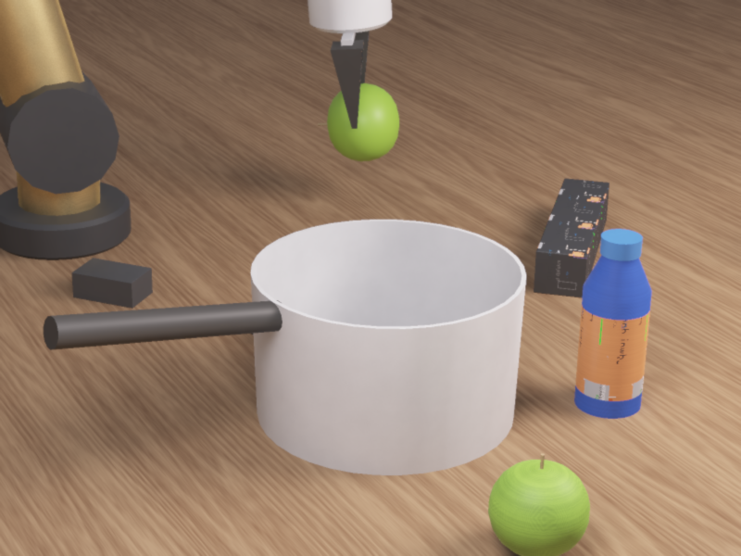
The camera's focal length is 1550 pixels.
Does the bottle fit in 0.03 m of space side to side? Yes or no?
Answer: no
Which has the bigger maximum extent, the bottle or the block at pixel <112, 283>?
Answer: Probably the bottle.
